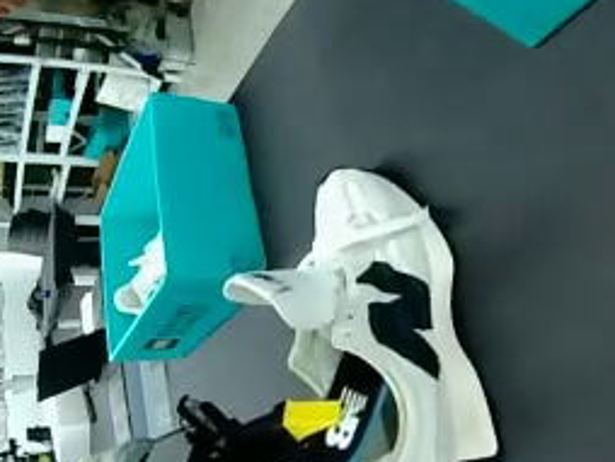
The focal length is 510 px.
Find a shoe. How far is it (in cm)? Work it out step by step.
Pixel: (364, 303)
Endpoints: (299, 376), (449, 293)
Span in the image = √((449 − 299)² + (376 − 293)²) = 171 px
Actual span ≈ 13.6 cm
Distance = focal length × actual span ÷ span in the image = 510 × 13.6 ÷ 171 = 40.6 cm
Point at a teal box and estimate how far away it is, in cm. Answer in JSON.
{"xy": [182, 182], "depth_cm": 64.1}
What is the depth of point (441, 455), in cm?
34.9
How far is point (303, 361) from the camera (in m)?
0.393
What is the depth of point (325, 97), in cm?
54.8
